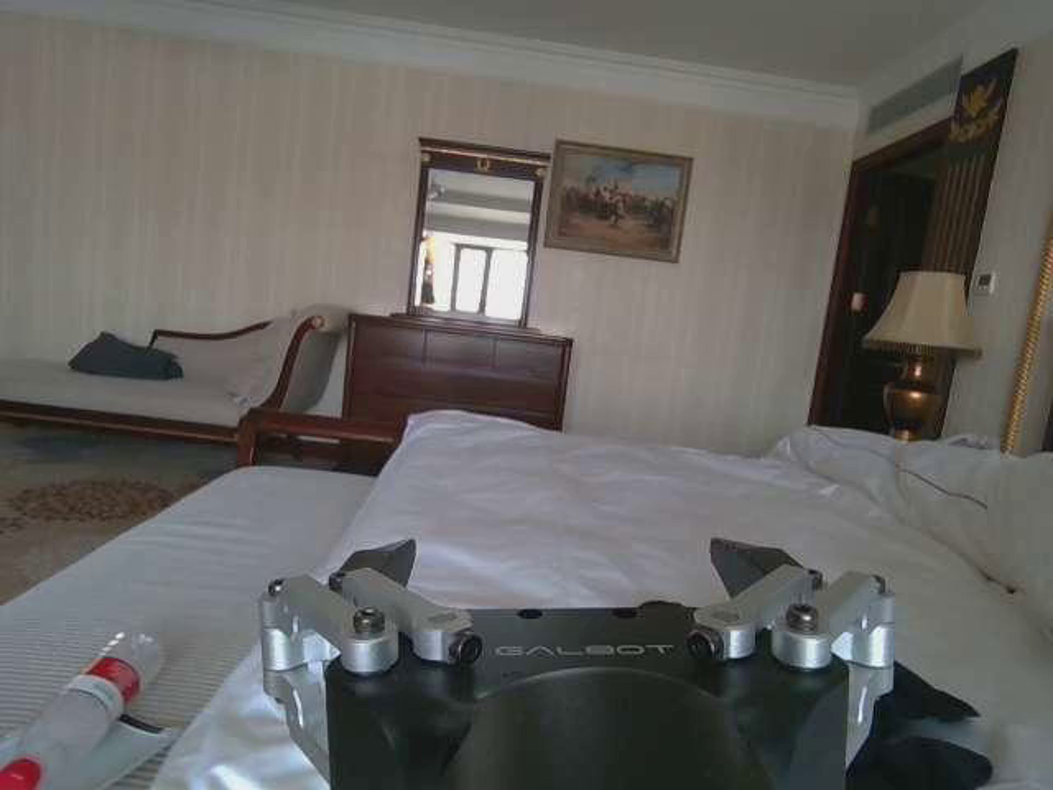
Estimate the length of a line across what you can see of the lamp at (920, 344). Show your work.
True size ≈ 57.6 cm
Edges: (885, 406), (961, 275)
Apparent size = √((961 − 885)² + (406 − 275)²) = 151 px
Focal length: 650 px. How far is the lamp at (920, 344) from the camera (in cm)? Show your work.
Depth = focal length × true size / apparent size = 650 × 57.6 / 151 = 247.9 cm
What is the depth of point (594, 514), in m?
1.06
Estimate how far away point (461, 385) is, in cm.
332.2
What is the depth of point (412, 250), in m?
3.65
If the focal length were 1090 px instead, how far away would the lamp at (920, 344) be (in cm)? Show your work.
Depth = focal length × true size / apparent size = 1090 × 57.6 / 151 = 415.8 cm
